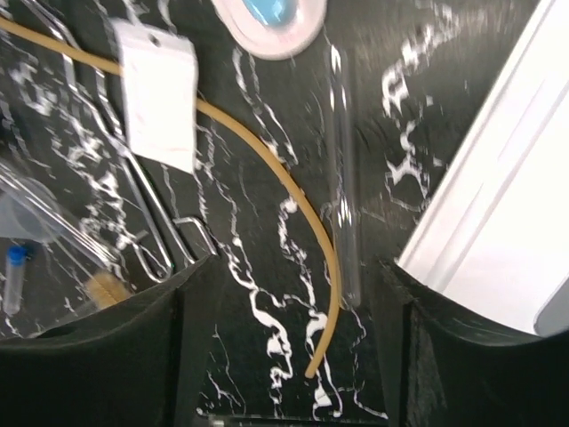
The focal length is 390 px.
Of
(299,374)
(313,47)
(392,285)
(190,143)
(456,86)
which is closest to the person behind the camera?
(392,285)

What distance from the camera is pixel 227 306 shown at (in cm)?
33.4

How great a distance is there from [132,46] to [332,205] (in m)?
0.174

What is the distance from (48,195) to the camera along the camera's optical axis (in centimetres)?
36.4

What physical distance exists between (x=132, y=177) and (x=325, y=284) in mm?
178

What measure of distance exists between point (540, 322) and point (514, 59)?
163mm

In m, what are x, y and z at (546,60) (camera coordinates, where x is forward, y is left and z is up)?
(0.197, -0.141, 0.083)

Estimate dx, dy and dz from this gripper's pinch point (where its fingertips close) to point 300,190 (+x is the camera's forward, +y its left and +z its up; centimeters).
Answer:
(12.7, -0.9, 3.5)

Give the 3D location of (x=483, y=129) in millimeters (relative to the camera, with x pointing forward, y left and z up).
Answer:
(219, -117, 50)

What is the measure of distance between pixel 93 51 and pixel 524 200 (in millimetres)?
320

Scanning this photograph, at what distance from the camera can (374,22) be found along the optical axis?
0.749 ft

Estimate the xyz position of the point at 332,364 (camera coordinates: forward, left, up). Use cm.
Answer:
(31.5, -4.1, -12.5)

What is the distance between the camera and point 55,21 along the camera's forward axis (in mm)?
303

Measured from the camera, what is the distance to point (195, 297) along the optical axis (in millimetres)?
111

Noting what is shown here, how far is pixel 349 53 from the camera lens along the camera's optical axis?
9.40 inches

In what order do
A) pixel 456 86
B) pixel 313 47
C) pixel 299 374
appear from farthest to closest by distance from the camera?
pixel 299 374
pixel 313 47
pixel 456 86

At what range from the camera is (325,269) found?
0.291m

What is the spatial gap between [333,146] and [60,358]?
0.741 ft

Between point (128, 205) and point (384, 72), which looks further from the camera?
point (128, 205)

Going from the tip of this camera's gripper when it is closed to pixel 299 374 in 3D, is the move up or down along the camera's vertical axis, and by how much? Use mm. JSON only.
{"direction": "down", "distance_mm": 120}

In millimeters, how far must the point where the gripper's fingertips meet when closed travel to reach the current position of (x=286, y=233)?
144

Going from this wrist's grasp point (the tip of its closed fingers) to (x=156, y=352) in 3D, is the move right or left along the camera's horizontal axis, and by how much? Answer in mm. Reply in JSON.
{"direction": "left", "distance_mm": 31}

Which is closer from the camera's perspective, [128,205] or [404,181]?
[404,181]

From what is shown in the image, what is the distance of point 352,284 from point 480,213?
0.341ft

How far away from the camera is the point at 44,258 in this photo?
0.393 metres

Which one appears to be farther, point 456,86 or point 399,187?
point 399,187

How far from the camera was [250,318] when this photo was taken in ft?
1.083
